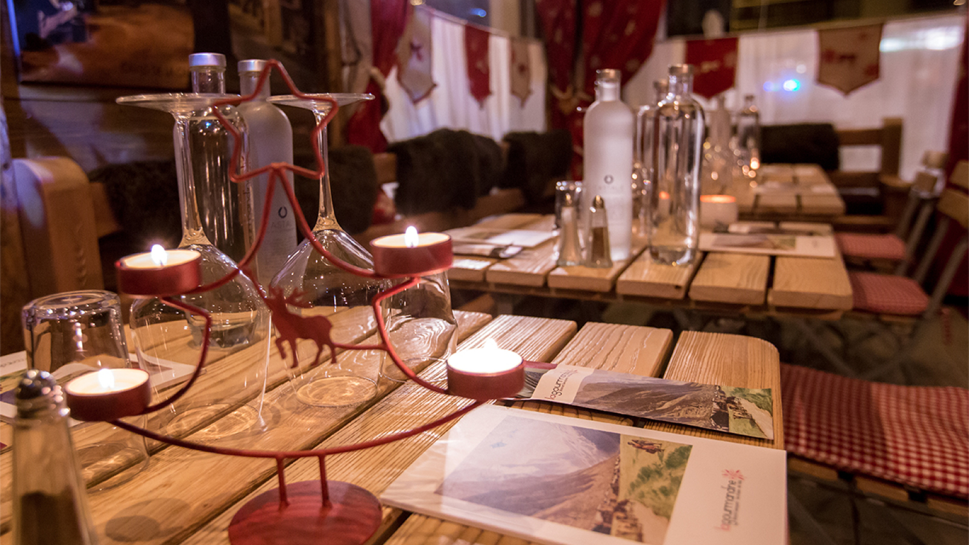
How long is it, the glass tumbler at (77, 354)?
Answer:
0.129 m
What depth would a depth sensor at the camera report for the brochure with mountain photo at (655, 398)?
Answer:
0.592 m
Looking at the glass tumbler at (77, 354), how wide is it?
Answer:
0.065 m
distance from the white paper card at (768, 243) to the glass tumbler at (77, 354)?
Answer:
0.981 m
how big is the white paper card at (768, 243) lengthwise
Answer:
0.205 m
